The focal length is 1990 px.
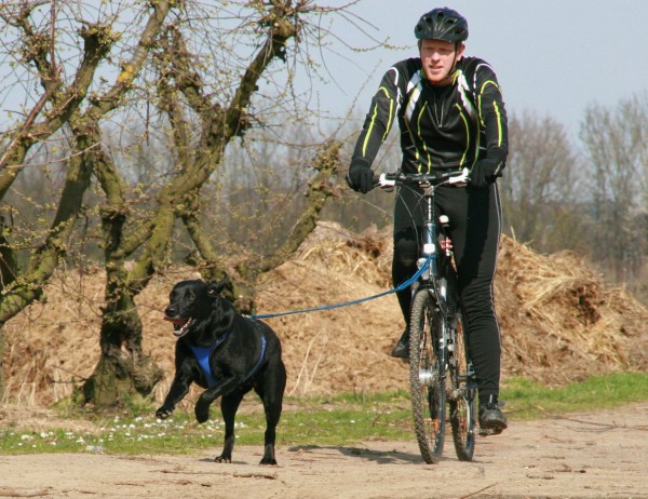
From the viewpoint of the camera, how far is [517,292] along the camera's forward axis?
35.4 meters

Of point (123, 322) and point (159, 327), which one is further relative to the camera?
point (159, 327)

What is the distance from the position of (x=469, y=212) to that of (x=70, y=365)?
51.6 ft

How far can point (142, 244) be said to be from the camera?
19781 mm

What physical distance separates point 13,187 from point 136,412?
4.58 metres

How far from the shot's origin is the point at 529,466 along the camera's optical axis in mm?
12937

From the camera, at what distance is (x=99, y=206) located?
1812 centimetres

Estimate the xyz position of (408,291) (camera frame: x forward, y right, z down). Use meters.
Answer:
(12.01, 0.51, 0.25)

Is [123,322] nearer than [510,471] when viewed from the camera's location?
No

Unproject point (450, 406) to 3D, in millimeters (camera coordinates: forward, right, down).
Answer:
(12477, 796, 986)

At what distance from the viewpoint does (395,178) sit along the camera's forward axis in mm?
11070

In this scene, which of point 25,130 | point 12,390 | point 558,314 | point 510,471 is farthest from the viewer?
point 558,314

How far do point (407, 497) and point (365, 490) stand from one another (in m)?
0.28

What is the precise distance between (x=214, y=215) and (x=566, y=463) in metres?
6.87

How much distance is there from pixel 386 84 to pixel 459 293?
1502 millimetres

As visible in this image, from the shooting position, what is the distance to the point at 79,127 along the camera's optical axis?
16.7m

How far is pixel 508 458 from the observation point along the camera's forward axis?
14055 millimetres

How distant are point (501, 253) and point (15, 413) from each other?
1769 cm

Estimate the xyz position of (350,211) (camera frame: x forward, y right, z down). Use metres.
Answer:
(29.42, 0.39, -0.57)

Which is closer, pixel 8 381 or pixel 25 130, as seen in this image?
pixel 25 130

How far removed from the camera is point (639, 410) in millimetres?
22297

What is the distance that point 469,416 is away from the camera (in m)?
12.8

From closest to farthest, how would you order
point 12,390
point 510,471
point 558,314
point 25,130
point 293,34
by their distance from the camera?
point 510,471 < point 25,130 < point 293,34 < point 12,390 < point 558,314
